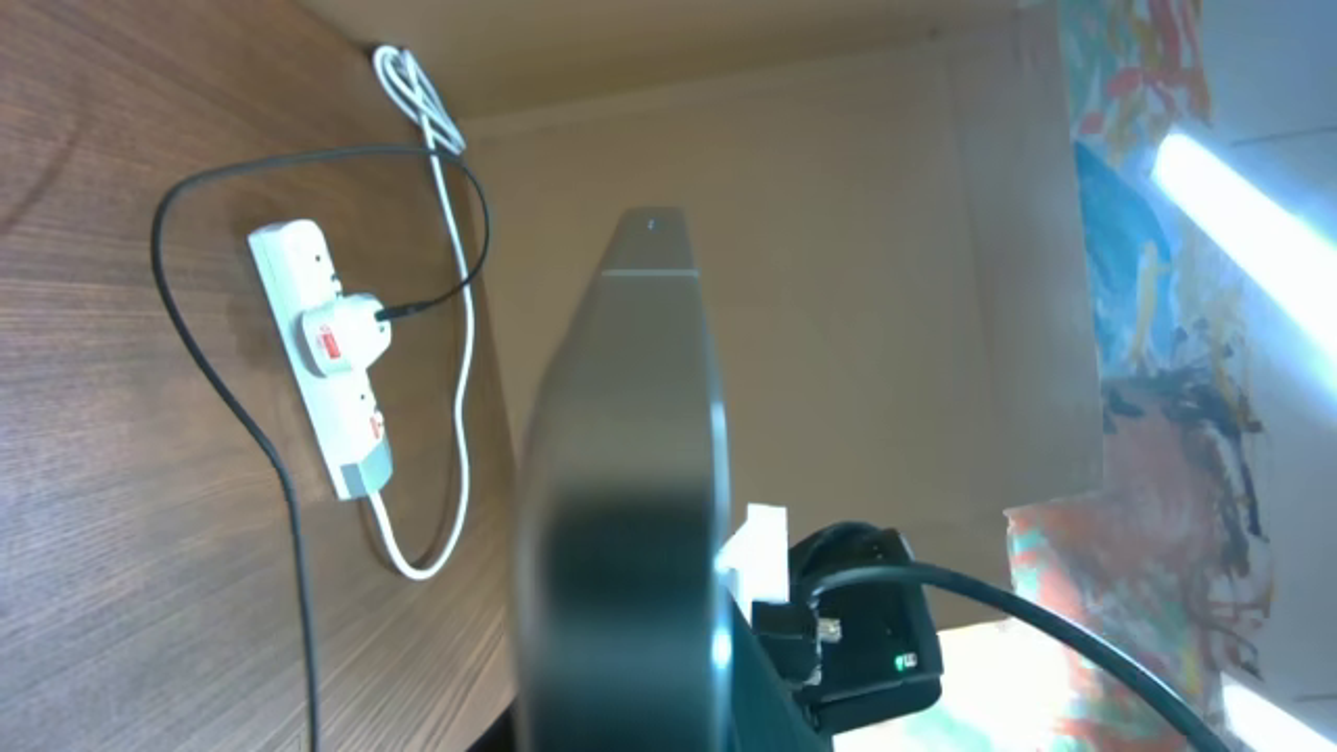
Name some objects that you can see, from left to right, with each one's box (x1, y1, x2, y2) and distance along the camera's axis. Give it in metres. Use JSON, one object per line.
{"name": "white power strip", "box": [249, 219, 393, 499], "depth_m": 0.455}
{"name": "white power plug", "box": [301, 292, 391, 376], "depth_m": 0.456}
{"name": "colorful painting", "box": [1009, 0, 1272, 750], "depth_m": 2.319}
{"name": "fluorescent tube light", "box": [1151, 132, 1337, 357], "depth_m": 2.132}

